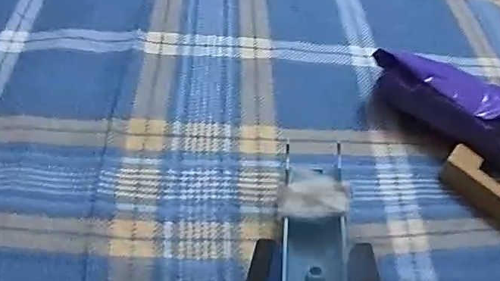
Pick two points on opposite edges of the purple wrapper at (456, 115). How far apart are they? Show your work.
True span ≈ 2.5 cm
Endpoints: (447, 138), (473, 76)
Span in the image = sqrt((473 - 447)^2 + (138 - 76)^2) = 67 px
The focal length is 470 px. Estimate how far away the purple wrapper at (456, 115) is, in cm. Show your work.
Depth = focal length * true span / span in the image = 470 * 2.5 / 67 = 17.5 cm
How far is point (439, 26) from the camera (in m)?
0.230
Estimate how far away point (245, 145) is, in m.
0.157
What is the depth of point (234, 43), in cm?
18.7
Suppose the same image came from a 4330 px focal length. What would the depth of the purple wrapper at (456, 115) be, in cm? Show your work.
Depth = focal length * true span / span in the image = 4330 * 2.5 / 67 = 161.6 cm
